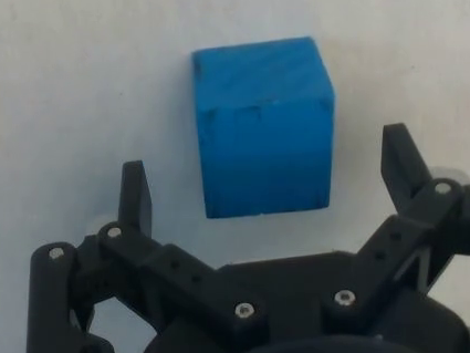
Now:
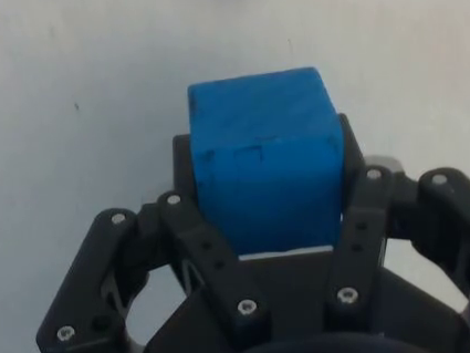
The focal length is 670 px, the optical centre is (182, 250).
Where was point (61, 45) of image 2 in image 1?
out of view
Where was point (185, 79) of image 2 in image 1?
out of view
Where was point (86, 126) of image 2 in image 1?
out of view
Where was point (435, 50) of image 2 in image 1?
out of view
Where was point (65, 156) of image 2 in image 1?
out of view
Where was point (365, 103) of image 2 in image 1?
out of view
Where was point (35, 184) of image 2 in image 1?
out of view
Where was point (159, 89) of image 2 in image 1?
out of view
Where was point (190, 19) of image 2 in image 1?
out of view
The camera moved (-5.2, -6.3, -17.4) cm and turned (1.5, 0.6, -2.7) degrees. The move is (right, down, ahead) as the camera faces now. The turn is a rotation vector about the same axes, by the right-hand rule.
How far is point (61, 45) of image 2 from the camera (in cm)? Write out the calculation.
Same point in image 1: out of view, so can't triangulate
Estimated depth ≈ 37.0 cm
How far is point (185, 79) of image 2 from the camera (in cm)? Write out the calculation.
Same point in image 1: out of view, so can't triangulate
Estimated depth ≈ 38.0 cm
